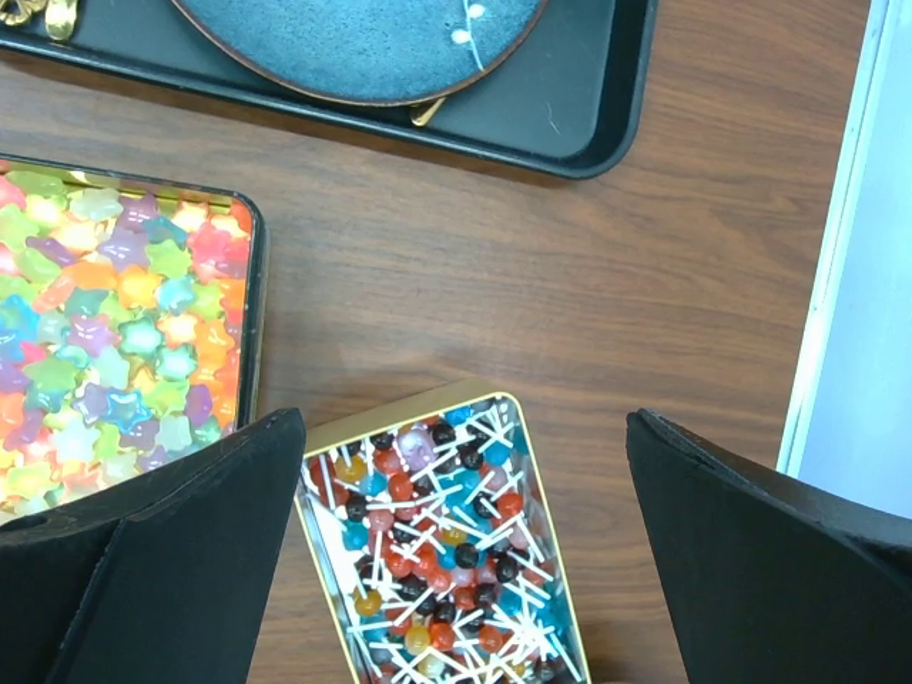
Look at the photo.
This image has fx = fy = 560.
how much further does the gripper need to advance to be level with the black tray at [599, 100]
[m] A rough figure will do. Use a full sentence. The fingertips would draw level with the black tray at [599, 100] after a forward move of 0.24 m.
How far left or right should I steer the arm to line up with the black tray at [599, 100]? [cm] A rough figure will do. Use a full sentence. Laterally, the black tray at [599, 100] lies away from the gripper tips by 8 cm to the right.
